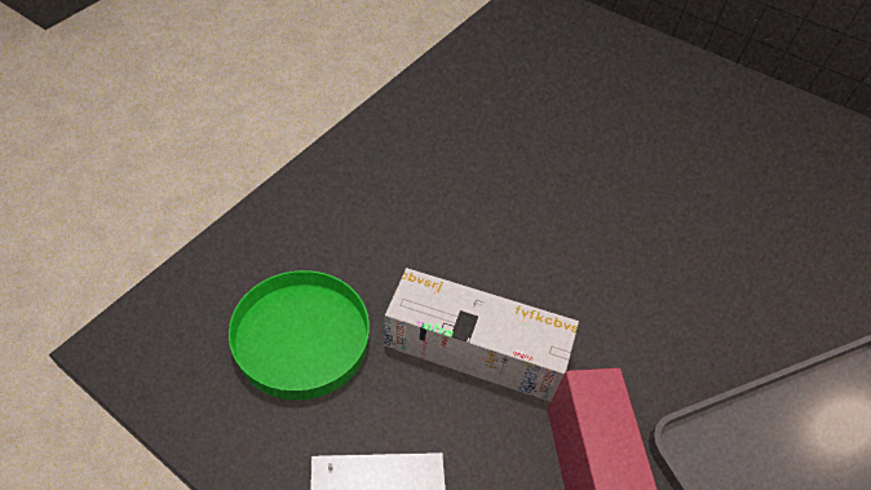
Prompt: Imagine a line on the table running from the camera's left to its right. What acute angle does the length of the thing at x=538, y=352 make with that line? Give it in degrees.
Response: 18

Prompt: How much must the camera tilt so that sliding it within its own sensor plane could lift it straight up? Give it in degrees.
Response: 51

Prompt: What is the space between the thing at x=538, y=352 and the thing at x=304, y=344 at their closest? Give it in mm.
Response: 17

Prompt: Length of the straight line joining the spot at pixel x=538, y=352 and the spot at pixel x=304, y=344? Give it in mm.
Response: 247

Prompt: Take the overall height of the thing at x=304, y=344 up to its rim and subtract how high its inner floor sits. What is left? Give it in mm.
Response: 23

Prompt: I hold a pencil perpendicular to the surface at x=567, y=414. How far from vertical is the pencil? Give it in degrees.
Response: 90

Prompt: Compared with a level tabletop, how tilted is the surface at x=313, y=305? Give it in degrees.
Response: 0

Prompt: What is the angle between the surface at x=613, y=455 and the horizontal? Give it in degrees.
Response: 0

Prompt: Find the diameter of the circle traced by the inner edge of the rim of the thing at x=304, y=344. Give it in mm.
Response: 146

